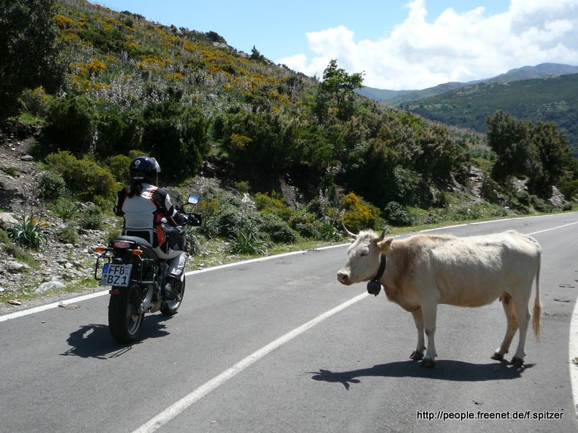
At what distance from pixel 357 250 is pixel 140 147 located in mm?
15746

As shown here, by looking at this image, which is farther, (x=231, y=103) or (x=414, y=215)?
(x=231, y=103)

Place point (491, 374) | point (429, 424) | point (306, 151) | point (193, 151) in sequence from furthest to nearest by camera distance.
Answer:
point (306, 151) → point (193, 151) → point (491, 374) → point (429, 424)

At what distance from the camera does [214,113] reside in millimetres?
27828

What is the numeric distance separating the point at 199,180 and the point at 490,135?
111 feet

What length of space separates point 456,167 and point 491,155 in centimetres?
1359

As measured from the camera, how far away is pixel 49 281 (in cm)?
927

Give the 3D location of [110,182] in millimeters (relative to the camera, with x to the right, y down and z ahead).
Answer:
(-5482, -1030, 15430)

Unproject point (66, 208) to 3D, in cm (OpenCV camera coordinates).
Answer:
(-607, -23, 1370)

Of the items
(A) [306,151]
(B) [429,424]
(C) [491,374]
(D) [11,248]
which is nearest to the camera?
(B) [429,424]

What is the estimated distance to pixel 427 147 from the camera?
35.0 m

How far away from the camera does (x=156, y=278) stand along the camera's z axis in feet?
22.4

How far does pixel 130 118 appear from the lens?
19.6 metres

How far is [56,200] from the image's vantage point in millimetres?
14078

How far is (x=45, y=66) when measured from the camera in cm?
1438

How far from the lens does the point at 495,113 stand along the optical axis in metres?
47.2

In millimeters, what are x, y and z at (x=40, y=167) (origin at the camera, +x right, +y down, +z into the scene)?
(-7677, -1504, 15523)

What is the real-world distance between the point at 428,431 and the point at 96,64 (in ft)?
98.8

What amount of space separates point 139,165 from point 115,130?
12771 millimetres

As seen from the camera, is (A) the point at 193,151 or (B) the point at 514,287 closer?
(B) the point at 514,287

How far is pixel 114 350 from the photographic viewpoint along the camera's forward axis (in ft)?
19.6

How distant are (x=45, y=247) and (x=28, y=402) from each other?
7.42 m

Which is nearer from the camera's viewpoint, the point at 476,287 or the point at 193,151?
the point at 476,287
